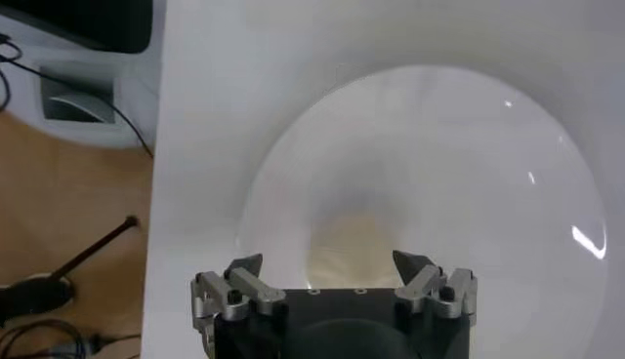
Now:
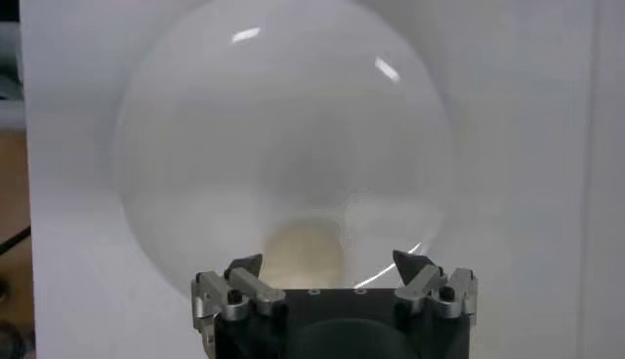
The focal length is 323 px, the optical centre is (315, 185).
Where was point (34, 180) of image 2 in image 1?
[152, 249]
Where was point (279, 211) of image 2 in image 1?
hidden
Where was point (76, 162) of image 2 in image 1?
[194, 233]
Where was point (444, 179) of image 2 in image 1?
[596, 288]
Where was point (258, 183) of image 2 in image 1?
[378, 271]
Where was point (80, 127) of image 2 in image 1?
[202, 197]
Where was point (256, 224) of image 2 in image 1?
hidden
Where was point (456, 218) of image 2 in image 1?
[597, 326]
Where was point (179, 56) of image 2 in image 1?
[314, 133]
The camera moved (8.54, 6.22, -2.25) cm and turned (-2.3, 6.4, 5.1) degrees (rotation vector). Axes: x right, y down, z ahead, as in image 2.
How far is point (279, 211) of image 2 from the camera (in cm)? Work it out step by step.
Same point in image 1: hidden, so can't triangulate
Estimated depth ≈ 31.9 cm
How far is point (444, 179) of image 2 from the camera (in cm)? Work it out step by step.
Same point in image 1: (596, 288)
Lens distortion: small
With the camera's turn undone = (596, 288) rotated by (2.3, -6.4, -5.1) degrees = (542, 245)
Disparity in x = 542 - 444 = 98 px
Pixels from centre = 542 - 315 = 227 px
Depth = (focal length · move right - pixels from centre · move ahead) / disparity = (323 · 8.54 - 227 · (-2.25)) / 98 = (2758.42 - (-510.75)) / 98 = 3269.17 / 98 = 33.4 cm
